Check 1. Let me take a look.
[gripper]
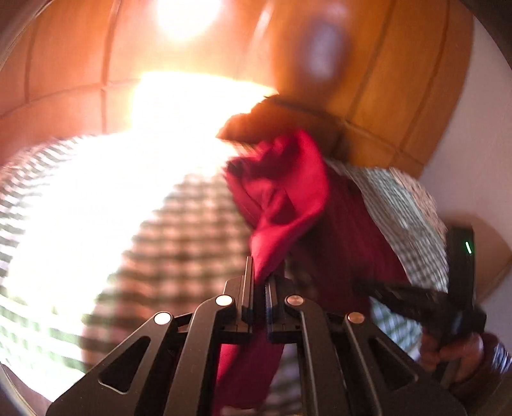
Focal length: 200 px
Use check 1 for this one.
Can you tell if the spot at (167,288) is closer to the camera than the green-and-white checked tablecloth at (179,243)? Yes
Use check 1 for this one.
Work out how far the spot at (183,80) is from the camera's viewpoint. 35.0 cm
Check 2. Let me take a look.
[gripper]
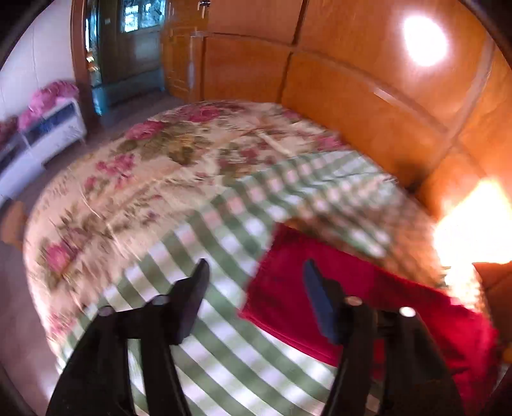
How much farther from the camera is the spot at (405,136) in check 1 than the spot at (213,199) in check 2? 34.7 cm
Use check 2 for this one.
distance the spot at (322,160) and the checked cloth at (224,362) 28.8 cm
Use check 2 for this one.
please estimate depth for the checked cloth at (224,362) 12.6 cm
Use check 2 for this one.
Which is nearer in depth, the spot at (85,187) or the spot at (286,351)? The spot at (286,351)
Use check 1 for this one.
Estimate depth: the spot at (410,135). 54.6 cm
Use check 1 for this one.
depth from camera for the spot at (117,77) 28.7 cm
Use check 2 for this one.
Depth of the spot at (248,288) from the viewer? 16.4 cm
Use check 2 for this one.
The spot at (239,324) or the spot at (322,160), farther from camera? The spot at (322,160)
